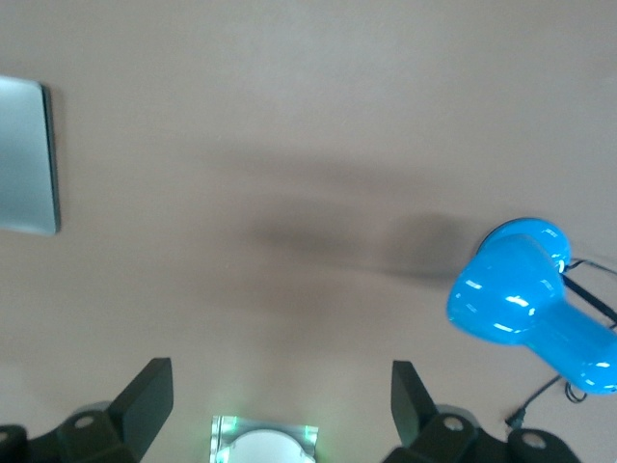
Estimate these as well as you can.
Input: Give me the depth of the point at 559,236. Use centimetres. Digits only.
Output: 54.7
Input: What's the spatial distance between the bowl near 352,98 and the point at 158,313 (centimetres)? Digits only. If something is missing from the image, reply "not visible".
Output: not visible
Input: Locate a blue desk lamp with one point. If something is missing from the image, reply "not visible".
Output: 521,299
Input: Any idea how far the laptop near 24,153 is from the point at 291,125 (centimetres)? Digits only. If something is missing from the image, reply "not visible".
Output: 36.9
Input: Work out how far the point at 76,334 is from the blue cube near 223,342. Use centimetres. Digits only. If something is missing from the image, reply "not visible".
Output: not visible
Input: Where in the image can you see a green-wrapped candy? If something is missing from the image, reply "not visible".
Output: not visible
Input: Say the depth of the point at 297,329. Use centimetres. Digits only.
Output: 61.4
